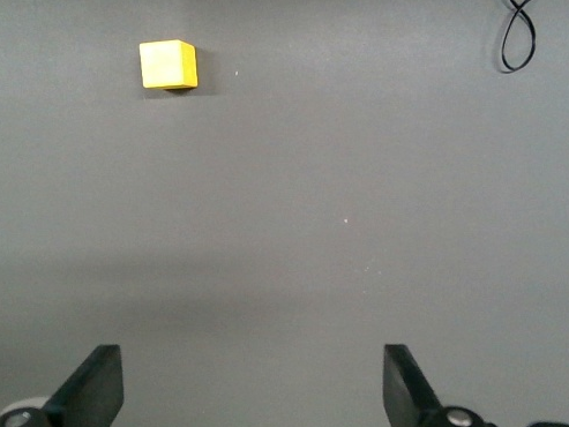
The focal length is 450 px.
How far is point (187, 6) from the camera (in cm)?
54.3
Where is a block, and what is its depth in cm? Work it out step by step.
Location: (169, 61)
Edges: (141, 67), (195, 63)
Apparent span = sqrt((195 - 141)^2 + (67 - 63)^2) = 54 px
Real span ≈ 6.4 cm
Depth = focal length * real span / apparent span = 450 * 6.4 / 54 = 53.3 cm
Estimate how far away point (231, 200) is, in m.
0.586
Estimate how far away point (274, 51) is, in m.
0.550
